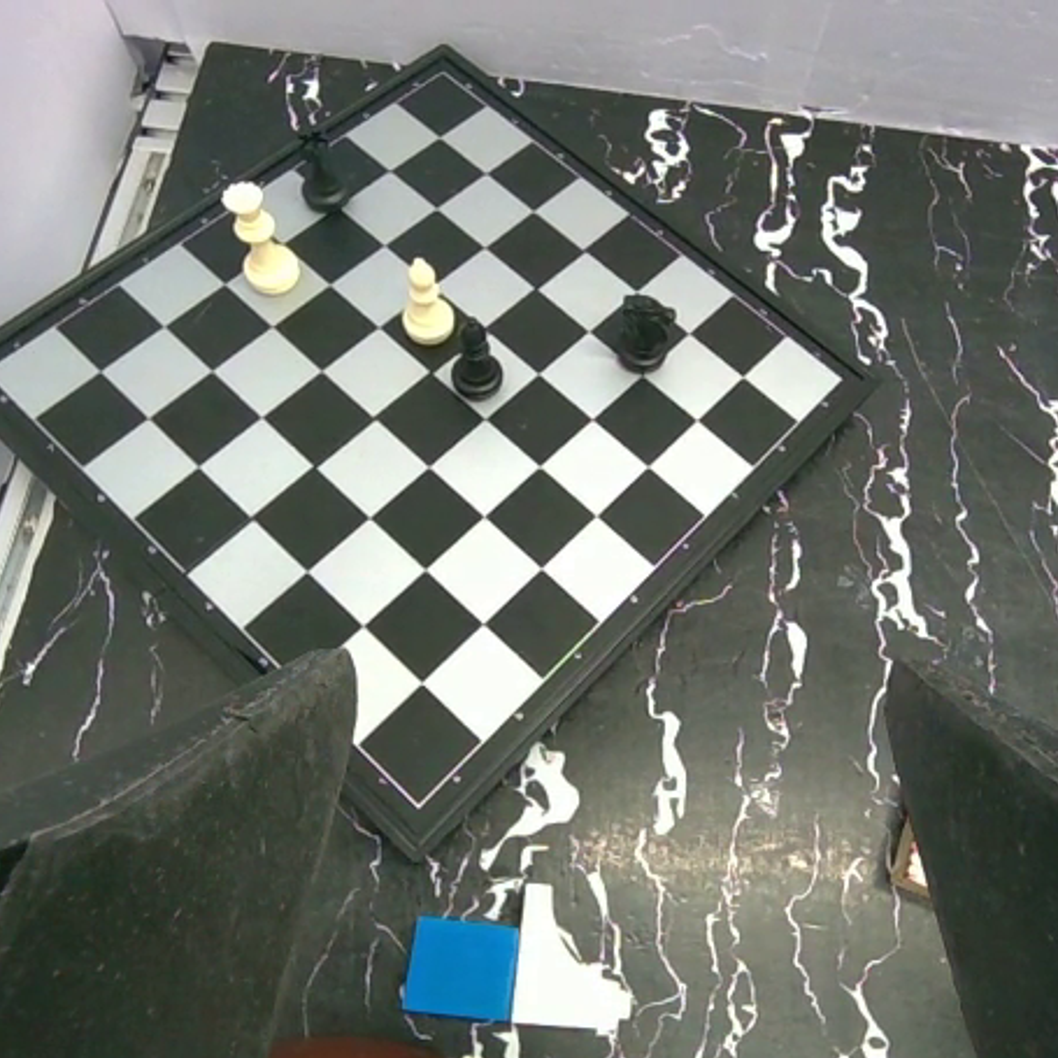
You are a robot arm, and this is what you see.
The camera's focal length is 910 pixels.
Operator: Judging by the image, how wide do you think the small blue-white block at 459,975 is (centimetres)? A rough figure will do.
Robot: 4
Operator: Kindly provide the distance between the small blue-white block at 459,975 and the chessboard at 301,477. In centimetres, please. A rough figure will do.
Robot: 22
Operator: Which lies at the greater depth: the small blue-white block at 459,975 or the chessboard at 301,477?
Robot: chessboard
